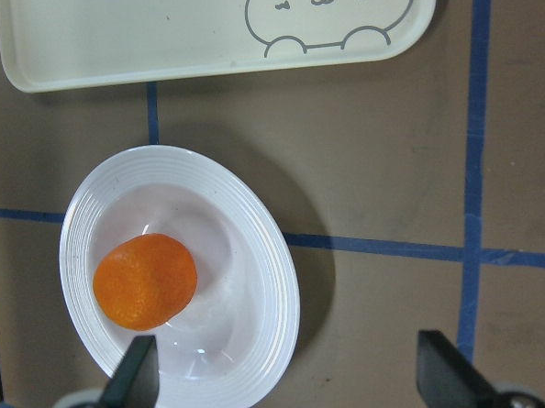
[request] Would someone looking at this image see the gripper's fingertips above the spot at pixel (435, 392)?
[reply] Yes.
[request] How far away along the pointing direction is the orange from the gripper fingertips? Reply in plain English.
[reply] 142 mm in the pointing direction.
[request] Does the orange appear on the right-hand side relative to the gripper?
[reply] No
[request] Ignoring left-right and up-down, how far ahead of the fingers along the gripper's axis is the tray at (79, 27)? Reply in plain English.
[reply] About 226 mm.
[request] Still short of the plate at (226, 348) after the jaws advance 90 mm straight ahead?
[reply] Yes
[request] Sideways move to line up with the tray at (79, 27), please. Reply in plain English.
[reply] From here, 164 mm to the left.
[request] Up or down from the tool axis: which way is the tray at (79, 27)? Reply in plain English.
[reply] Move up.
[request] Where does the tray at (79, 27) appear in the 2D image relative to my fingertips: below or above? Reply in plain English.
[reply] In the 2D image, the tray at (79, 27) is above the fingertips.
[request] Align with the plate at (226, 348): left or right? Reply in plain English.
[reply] The answer is left.
